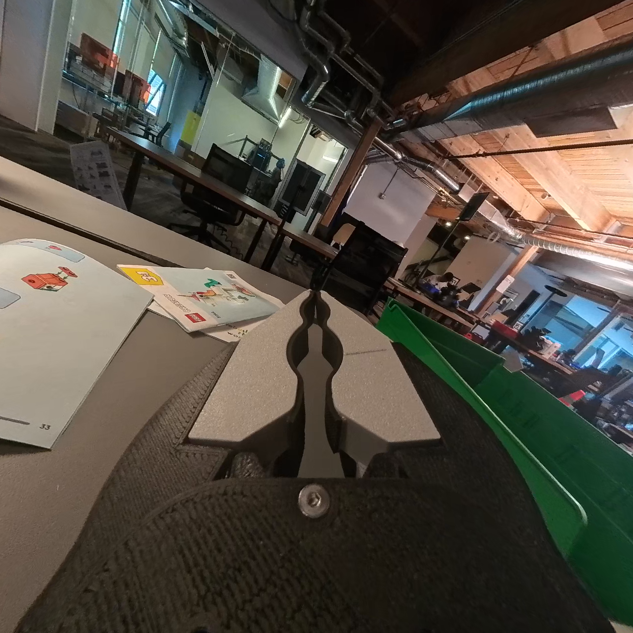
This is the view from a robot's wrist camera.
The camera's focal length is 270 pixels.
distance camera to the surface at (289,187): 6 feet.
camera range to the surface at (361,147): 15 feet.
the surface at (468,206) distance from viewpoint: 9 feet.
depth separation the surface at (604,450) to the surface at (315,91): 13 feet.
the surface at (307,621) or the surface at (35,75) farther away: The surface at (35,75).
